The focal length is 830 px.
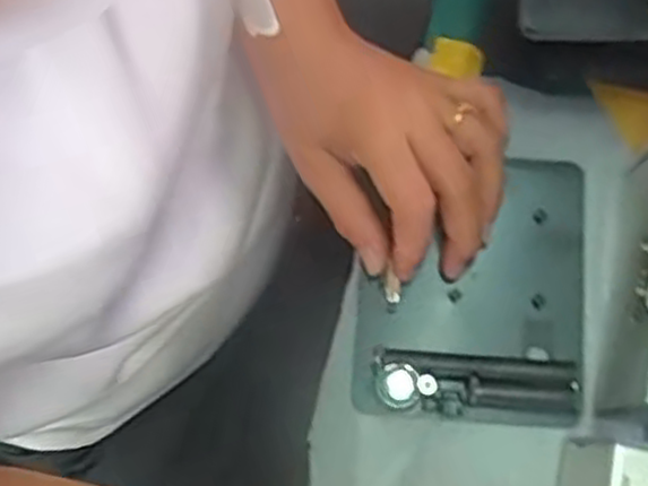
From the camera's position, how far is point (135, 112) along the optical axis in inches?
11.22

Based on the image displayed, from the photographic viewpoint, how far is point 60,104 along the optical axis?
0.868 ft

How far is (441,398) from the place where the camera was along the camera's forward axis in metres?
0.402

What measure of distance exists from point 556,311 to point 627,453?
10.5cm

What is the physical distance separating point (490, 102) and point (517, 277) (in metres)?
0.090

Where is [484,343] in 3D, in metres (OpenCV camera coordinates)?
(0.080, 0.050, 0.414)

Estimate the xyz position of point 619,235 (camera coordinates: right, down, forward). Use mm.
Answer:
(149, -4, 417)

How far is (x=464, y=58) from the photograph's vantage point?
45.0 centimetres

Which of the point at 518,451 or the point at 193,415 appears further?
the point at 193,415

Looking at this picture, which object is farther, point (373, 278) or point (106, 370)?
point (106, 370)

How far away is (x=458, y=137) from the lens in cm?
39.7

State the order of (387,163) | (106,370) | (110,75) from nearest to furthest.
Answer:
1. (110,75)
2. (387,163)
3. (106,370)

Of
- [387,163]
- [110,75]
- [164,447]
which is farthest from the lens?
[164,447]

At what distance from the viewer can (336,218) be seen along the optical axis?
1.363 ft

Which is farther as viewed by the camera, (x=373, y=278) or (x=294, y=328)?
(x=294, y=328)

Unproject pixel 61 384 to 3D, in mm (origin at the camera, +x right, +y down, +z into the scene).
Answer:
(-141, 76, 449)

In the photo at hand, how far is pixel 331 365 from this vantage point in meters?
0.415

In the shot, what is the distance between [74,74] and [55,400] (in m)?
0.246

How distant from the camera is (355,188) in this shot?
0.412m

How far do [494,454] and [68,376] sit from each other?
0.225m

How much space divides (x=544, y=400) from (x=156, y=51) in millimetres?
241

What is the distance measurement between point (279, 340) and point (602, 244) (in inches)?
11.38

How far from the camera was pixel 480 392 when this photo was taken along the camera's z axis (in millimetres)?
393
